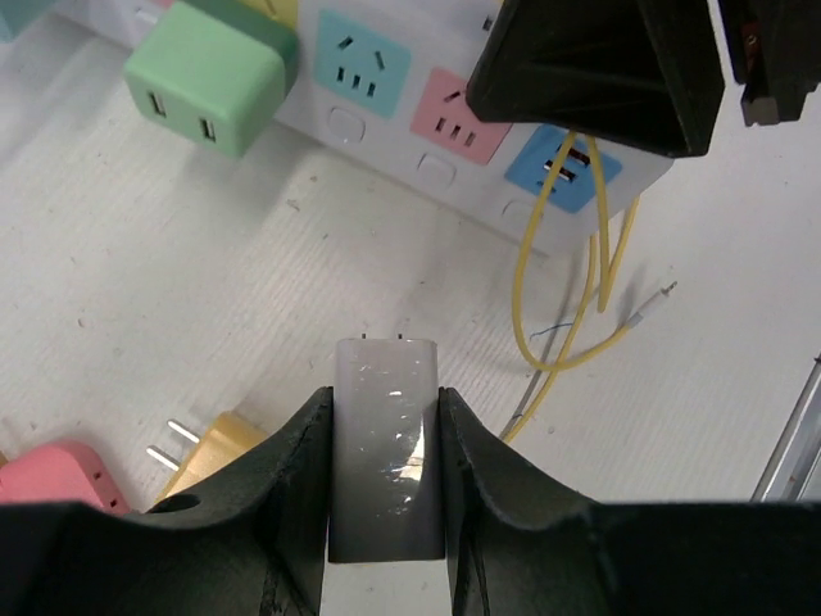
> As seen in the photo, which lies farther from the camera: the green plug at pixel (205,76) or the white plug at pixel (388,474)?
the green plug
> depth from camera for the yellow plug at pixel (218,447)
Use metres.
0.186 m
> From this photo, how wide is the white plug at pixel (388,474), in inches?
1.0 in
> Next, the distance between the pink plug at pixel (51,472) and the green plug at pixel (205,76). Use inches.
6.0 in
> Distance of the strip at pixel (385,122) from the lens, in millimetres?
196 mm
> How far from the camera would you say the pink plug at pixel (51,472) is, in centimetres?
18.3 cm
